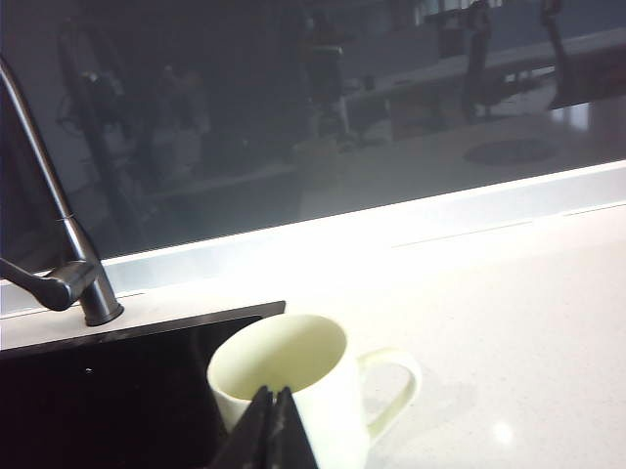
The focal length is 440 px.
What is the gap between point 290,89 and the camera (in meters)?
0.558

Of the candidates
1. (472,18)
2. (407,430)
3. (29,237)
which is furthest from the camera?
(29,237)

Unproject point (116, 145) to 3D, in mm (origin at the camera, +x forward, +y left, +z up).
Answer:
(579, 261, 114)

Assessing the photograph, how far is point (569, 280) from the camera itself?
1.448ft

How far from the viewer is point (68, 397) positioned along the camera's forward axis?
42.9 centimetres

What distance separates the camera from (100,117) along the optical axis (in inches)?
22.30

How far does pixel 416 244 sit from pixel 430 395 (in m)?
0.284

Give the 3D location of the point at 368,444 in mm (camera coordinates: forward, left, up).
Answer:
(284, -32, -134)

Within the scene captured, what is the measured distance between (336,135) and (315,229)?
127mm

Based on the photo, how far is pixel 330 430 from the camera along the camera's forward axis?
0.247 meters

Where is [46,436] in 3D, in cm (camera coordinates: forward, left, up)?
(38.1, 23.3, -17.4)

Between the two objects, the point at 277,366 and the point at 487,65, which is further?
the point at 487,65

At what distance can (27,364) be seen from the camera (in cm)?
50.2

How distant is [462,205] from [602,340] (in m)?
0.263

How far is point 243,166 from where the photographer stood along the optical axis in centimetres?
59.1

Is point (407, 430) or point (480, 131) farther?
point (480, 131)

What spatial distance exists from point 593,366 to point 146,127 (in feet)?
1.776

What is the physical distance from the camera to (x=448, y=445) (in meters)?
0.292

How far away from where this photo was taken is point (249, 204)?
60.8 centimetres

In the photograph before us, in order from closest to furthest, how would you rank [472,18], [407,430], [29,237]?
[407,430], [472,18], [29,237]

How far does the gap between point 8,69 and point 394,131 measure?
454 mm

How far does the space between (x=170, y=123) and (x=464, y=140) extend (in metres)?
0.379

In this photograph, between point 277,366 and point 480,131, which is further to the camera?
point 480,131
